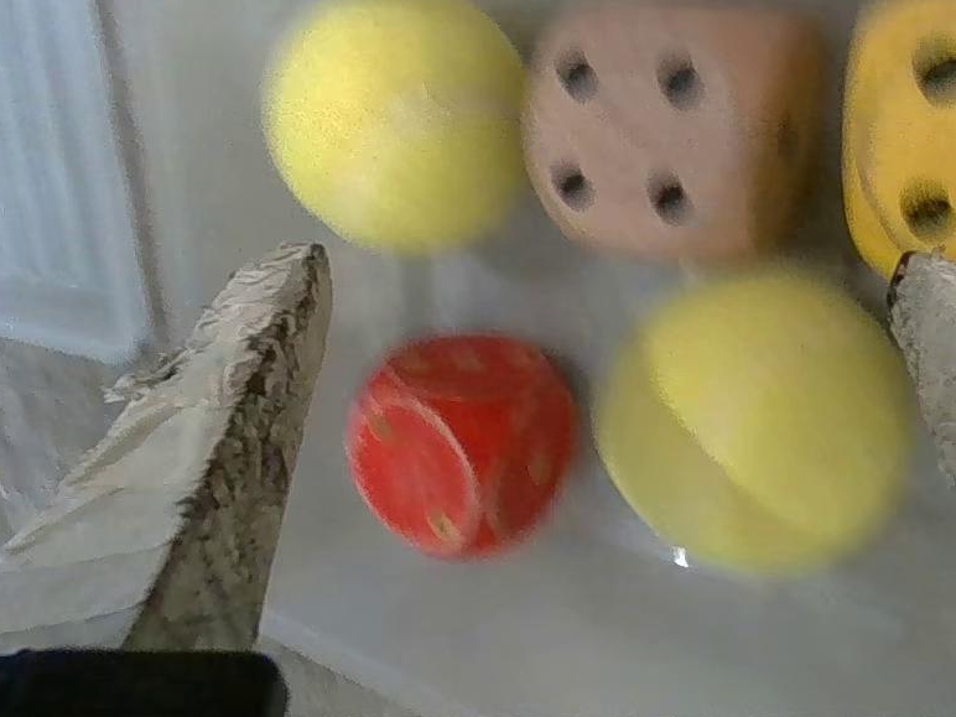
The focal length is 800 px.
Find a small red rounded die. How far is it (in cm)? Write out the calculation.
Pixel: (460, 445)
Edges: (347, 447), (575, 447)
Apparent size = 575 − 347 = 228 px
Actual size ≈ 6.4 cm
Depth = focal length × actual size ÷ apparent size = 800 × 6.4 ÷ 228 = 22.5 cm
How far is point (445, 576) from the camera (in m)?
0.299
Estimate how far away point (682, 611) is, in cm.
24.9
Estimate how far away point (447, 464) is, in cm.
21.0
